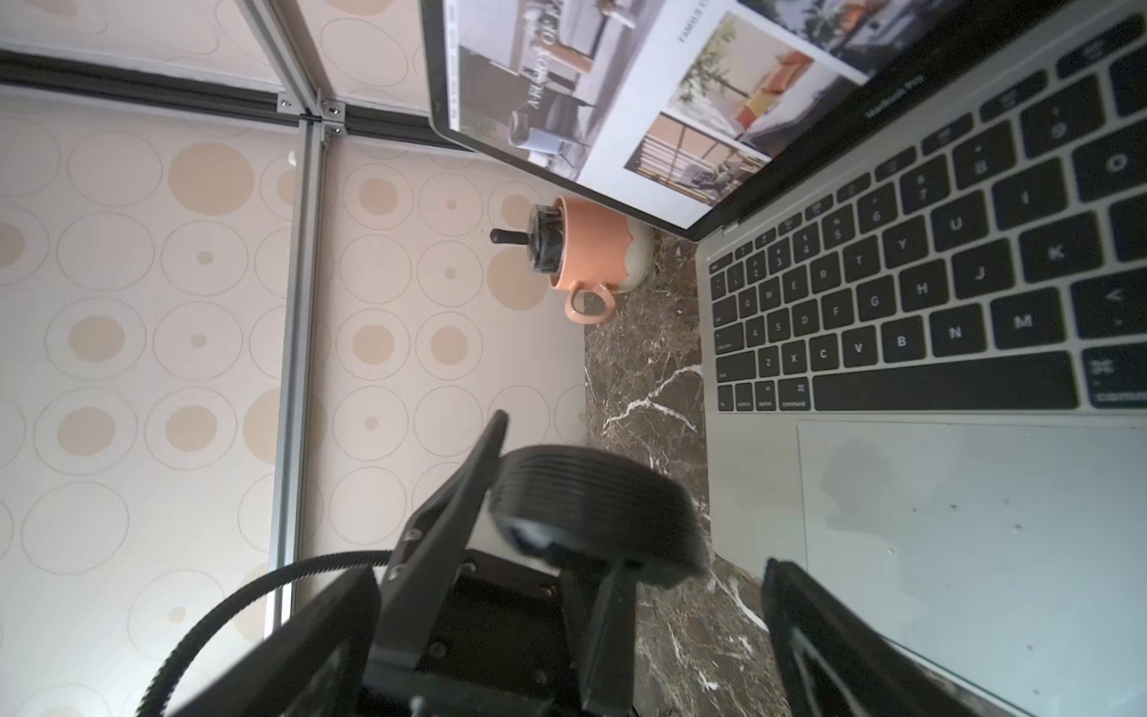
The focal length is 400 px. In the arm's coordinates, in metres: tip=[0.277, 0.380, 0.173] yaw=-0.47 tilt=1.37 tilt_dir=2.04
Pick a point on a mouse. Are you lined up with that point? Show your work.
Mouse: pixel (596, 515)
Spot straight below the gripper: (1017, 546)
Error right in the image ≈ 0.005 m (measured in the arm's xy plane; from this camera angle, the point appears left of the landing spot)
Error up in the image ≈ 0.016 m
Image right, in the arm's axes = (cos(yaw), sin(yaw)) = (cos(-0.47), sin(-0.47)) = (0.892, -0.453)
Image up, in the arm's axes = (-sin(yaw), cos(yaw)) = (0.453, 0.892)
Move = error right · image right + error up · image up = 0.005 · (0.892, -0.453) + 0.016 · (0.453, 0.892) = (0.012, 0.012) m
New position = tip + move = (0.277, 0.380) + (0.012, 0.012) = (0.289, 0.392) m
Length of the move = √(0.012² + 0.012²) = 0.017 m
Lined up (within 0.02 m)? 0.017 < 0.02, so yes
